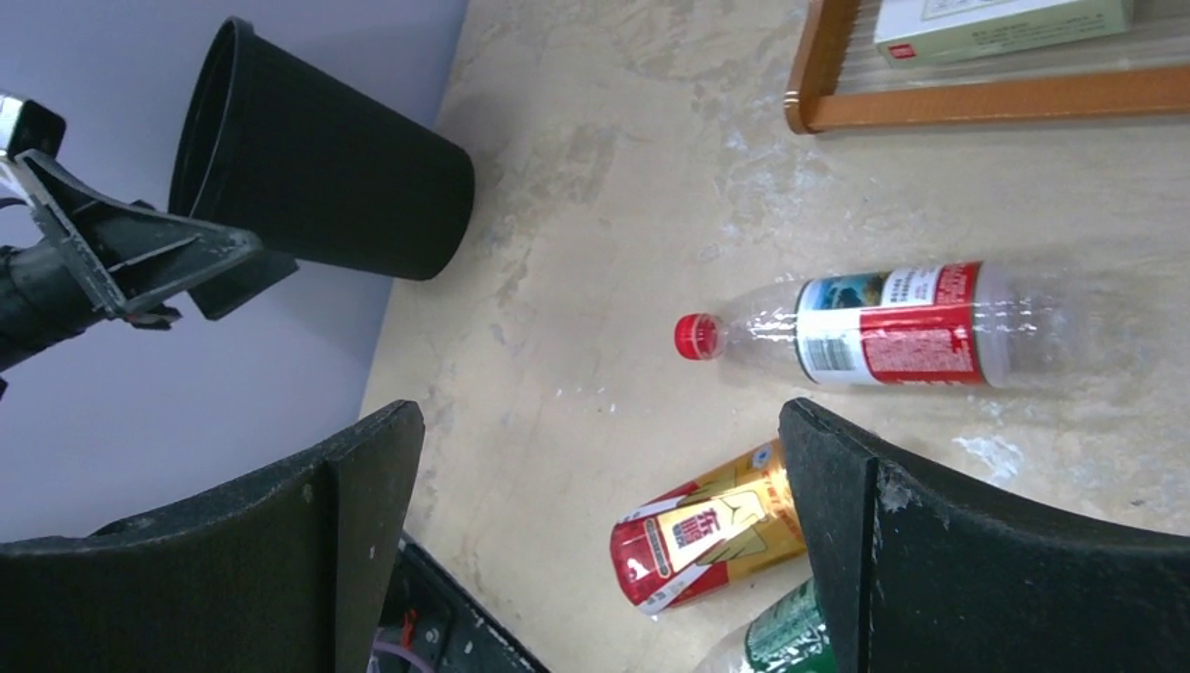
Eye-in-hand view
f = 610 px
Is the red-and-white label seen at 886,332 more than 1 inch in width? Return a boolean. true
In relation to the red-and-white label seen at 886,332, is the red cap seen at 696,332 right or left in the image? left
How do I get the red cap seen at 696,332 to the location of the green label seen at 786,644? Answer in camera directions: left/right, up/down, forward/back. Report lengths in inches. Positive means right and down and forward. (1.3, 6.4, -3.9)
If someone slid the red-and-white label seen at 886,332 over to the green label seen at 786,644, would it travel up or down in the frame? down
